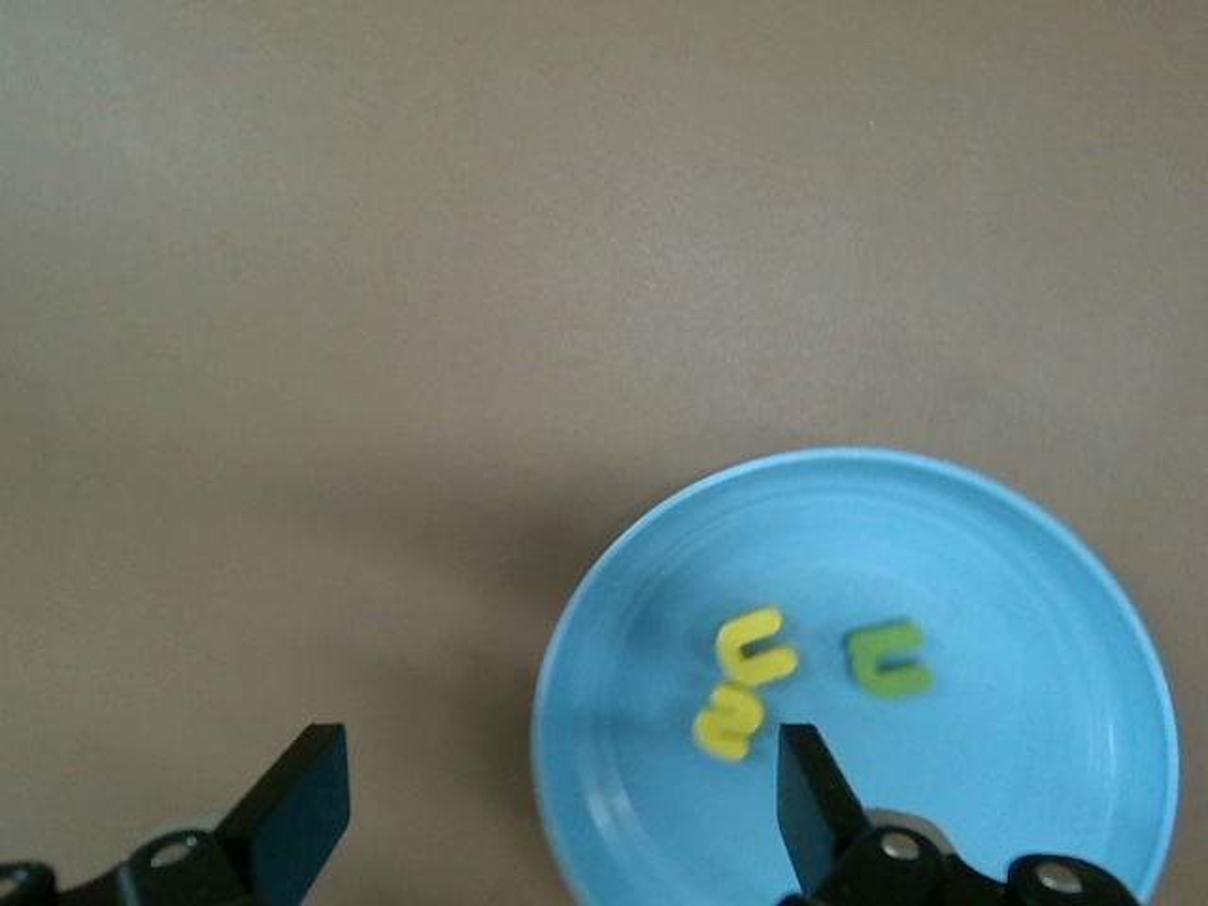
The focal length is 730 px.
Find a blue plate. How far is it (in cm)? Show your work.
Location: (1056, 548)
Opposite edges: (538, 680), (1162, 673)
Apparent size = √((1162 − 538)² + (680 − 673)²) = 624 px
Real size ≈ 18.9 cm
Depth = focal length × real size / apparent size = 730 × 18.9 / 624 = 22.1 cm
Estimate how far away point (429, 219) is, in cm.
26.1
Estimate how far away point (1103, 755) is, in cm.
22.9
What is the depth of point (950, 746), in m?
0.244
